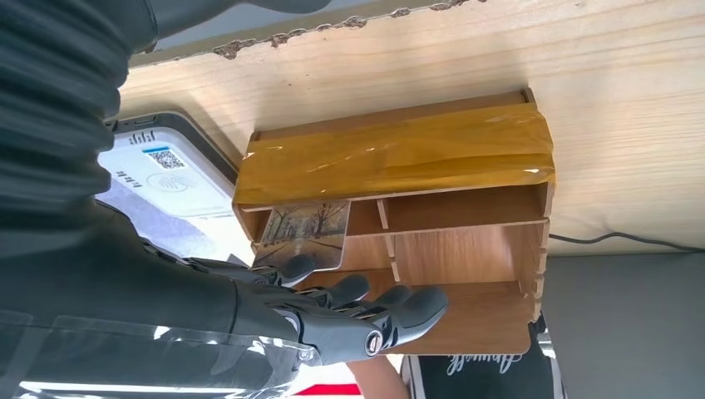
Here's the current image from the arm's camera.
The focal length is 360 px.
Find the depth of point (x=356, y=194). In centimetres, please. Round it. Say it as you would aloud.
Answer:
Twenty-two centimetres.
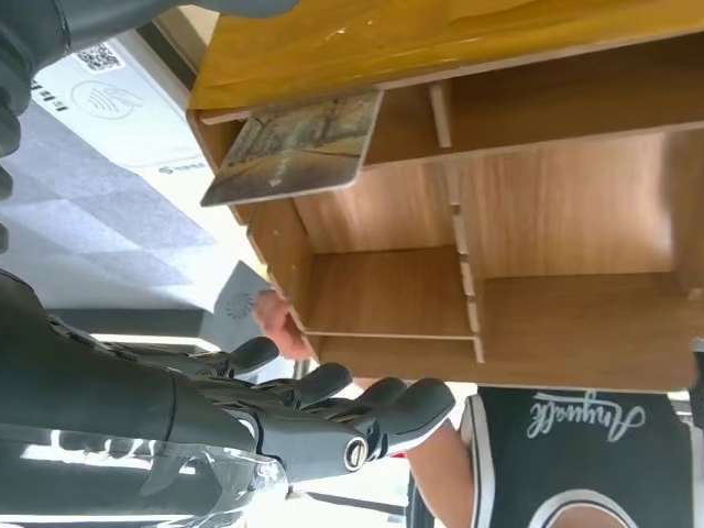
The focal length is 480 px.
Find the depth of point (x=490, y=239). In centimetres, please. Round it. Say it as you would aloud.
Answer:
Twenty-six centimetres.
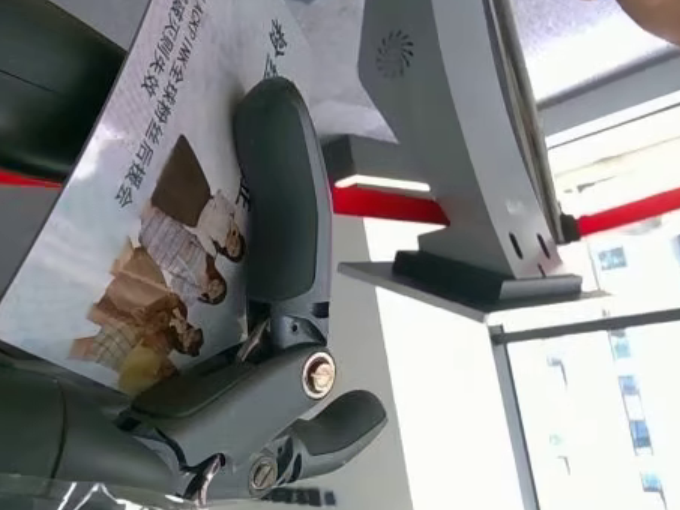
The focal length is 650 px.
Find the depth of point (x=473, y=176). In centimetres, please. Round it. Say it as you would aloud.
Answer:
One hundred eighteen centimetres.
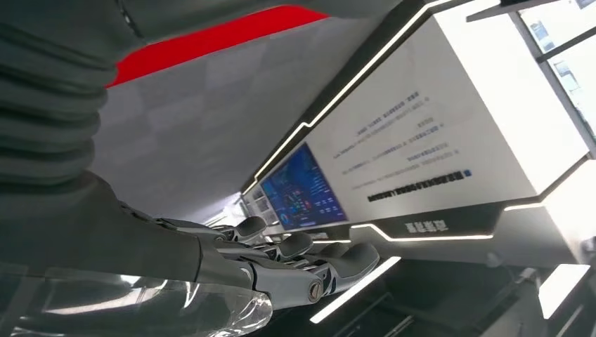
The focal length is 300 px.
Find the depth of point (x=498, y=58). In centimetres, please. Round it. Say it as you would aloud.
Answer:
Two hundred eighty-five centimetres.
